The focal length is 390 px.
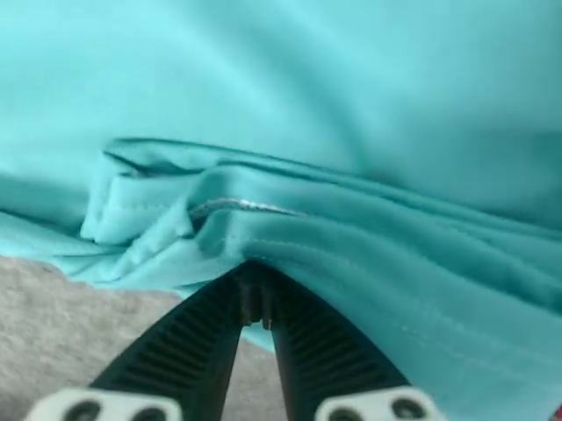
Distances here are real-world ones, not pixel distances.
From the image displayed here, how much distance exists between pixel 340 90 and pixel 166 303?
94mm

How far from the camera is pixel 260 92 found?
0.099m

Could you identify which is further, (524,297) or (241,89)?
(524,297)

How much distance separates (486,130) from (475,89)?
0.011 meters

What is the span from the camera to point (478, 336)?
0.415 feet

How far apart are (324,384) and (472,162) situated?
6.7 centimetres

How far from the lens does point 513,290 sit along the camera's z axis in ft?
0.387

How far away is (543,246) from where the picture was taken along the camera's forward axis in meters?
0.112

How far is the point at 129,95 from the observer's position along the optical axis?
0.333 ft

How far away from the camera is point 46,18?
3.65 inches

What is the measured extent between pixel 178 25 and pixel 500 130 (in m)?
0.082

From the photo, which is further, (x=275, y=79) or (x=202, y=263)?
(x=202, y=263)

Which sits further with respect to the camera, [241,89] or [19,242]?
[19,242]

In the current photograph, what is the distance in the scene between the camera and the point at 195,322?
0.099m

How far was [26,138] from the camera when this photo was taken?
108 millimetres

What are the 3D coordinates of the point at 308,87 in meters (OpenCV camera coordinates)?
(0.005, -0.031, 0.098)

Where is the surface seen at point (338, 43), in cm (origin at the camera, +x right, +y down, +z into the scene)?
(1.1, -3.9, 9.2)

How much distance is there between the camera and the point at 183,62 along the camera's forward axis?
0.097 meters

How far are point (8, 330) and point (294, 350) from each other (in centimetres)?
13.3

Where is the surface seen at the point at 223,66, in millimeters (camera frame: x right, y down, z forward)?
(-16, -35, 96)

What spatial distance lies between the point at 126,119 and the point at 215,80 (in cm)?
2.7
